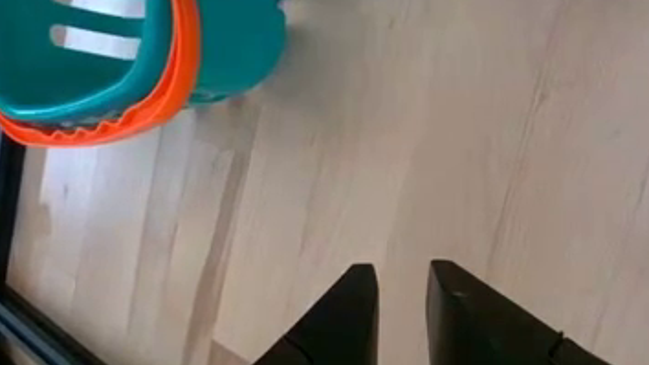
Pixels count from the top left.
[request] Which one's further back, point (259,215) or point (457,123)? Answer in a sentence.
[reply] Point (259,215) is the more distant one.
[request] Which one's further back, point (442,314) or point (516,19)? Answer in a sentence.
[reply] Point (516,19) is the more distant one.
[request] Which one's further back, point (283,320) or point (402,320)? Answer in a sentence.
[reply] Point (283,320) is the more distant one.
